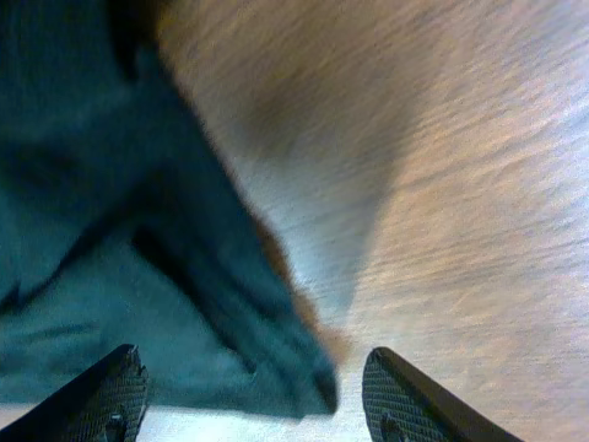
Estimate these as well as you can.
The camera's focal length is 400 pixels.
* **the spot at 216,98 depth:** 88mm
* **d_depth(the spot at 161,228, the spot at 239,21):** 35mm
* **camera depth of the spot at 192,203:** 106mm
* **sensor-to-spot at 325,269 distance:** 106mm
